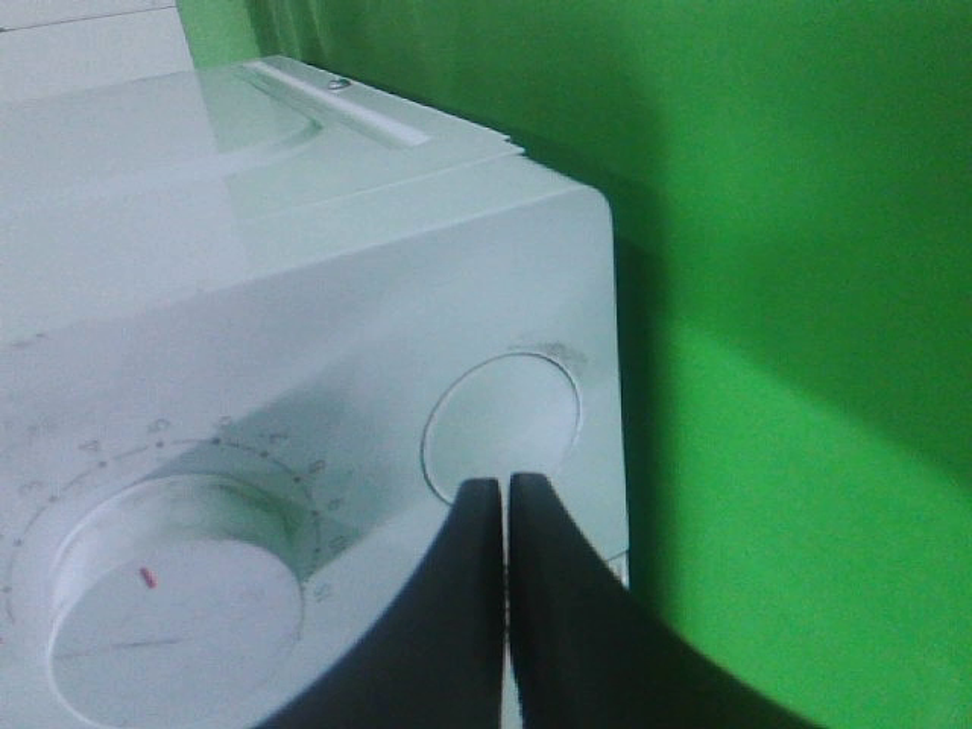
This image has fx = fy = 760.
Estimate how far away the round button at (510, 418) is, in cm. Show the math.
True size ≈ 3.4 cm
Edge pixels: (422, 443), (579, 399)
Size in pixels = √((579 − 422)² + (443 − 399)²) = 163 px
Depth = focal length × true size ÷ size in pixels = 760 × 3.4 ÷ 163 = 15.9 cm
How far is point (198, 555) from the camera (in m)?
0.113
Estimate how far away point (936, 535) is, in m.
0.117
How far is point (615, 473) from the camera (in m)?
0.168
